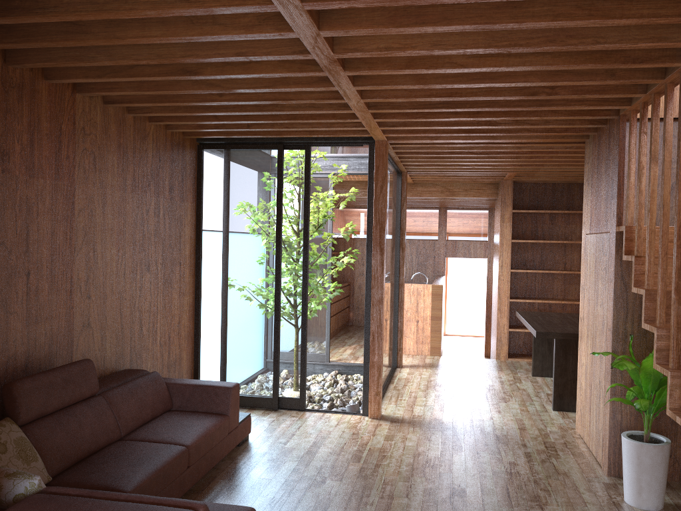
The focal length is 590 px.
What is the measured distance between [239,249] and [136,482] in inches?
102

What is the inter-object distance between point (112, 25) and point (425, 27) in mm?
1336

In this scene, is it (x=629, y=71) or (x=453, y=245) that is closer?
(x=629, y=71)

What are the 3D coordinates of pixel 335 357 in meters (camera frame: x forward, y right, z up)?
(7.46, -0.19, -1.25)

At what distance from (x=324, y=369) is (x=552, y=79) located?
4.85 m

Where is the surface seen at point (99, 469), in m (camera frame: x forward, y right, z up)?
(2.87, -1.22, -1.02)

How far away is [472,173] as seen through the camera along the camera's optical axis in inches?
269

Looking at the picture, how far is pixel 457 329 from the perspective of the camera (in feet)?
40.3

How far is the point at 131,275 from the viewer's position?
13.5 ft

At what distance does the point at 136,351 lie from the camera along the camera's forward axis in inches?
166

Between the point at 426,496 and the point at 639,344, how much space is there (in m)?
1.64

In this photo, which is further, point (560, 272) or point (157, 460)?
point (560, 272)

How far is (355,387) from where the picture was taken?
254 inches

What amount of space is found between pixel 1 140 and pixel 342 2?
75.5 inches

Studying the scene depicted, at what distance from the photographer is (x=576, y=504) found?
3343mm

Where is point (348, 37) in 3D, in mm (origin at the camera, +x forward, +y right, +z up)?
(2632, -9, 987)

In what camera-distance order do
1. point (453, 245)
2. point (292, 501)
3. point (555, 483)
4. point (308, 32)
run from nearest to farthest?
point (308, 32) → point (292, 501) → point (555, 483) → point (453, 245)

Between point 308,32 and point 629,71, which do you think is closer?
point 308,32

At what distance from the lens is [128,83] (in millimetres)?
3419

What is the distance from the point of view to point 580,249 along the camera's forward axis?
7718 mm

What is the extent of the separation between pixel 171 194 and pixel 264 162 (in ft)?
2.72

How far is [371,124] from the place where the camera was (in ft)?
13.8

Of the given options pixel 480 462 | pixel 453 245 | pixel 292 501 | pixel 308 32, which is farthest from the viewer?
pixel 453 245
